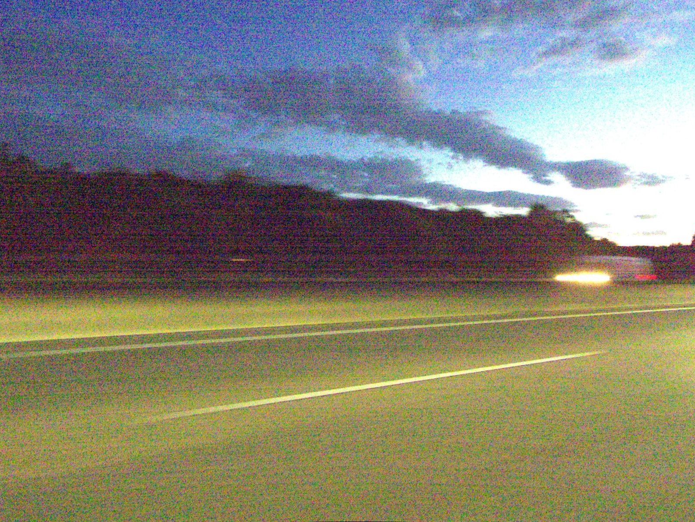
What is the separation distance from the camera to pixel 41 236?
91.9 ft

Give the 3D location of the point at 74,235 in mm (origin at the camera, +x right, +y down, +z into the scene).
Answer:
(-18233, -1643, 29270)

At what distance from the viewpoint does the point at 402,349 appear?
7.19m

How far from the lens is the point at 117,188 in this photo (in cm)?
3133

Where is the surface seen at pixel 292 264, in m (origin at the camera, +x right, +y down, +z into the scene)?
(-4.47, 0.26, 35.02)

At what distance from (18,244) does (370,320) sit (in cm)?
2838

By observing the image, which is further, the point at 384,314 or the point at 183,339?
the point at 384,314

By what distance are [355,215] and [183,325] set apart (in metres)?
33.2

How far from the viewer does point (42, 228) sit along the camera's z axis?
93.1ft

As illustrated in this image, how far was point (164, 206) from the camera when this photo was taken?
1246 inches

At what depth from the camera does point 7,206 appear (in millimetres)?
26926

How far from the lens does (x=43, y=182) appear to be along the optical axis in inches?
1116

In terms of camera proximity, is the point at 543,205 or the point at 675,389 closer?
the point at 675,389

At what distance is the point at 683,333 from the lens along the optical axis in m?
9.43

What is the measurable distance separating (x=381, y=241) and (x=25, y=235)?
2688cm

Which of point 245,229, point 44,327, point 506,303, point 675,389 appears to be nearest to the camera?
point 675,389

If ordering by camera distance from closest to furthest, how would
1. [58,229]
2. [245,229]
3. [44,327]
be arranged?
[44,327] → [58,229] → [245,229]

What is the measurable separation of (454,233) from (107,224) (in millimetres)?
33022

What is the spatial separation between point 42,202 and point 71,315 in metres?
25.3

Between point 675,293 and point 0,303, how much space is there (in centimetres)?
2322

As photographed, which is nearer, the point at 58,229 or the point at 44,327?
the point at 44,327

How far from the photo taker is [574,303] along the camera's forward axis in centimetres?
1466

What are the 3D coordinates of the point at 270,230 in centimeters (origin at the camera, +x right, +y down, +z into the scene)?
(-677, -254, 3792)
